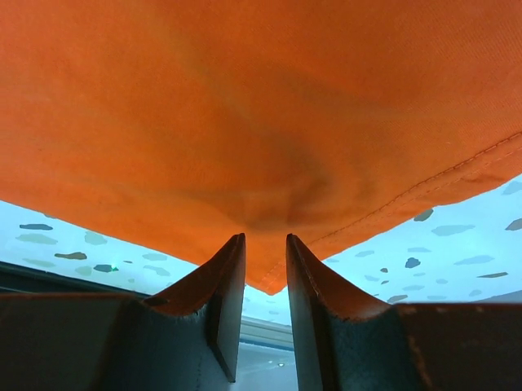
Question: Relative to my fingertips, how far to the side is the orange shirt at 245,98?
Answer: left: 0.5 cm

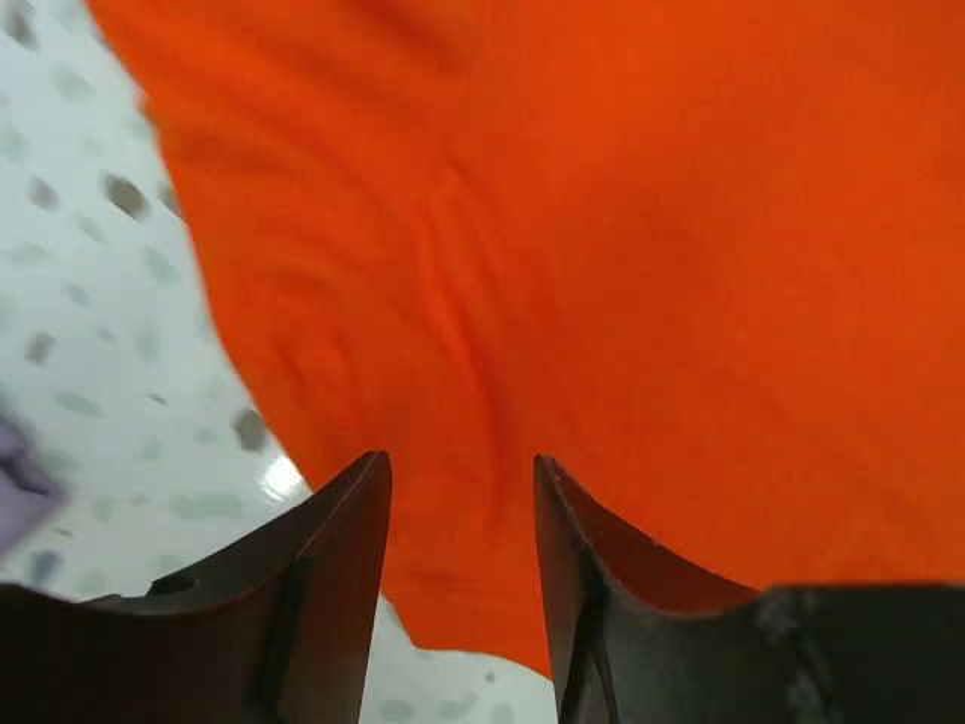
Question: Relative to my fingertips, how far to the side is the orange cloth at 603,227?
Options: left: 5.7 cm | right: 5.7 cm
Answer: right: 5.7 cm

